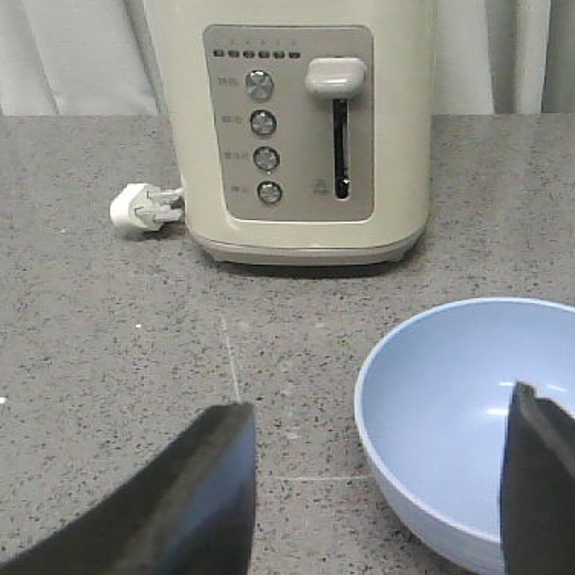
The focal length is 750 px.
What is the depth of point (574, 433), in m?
0.102
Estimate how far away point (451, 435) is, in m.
0.342
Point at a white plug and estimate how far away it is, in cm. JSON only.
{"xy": [142, 208], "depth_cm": 48.2}
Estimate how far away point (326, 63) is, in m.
0.364
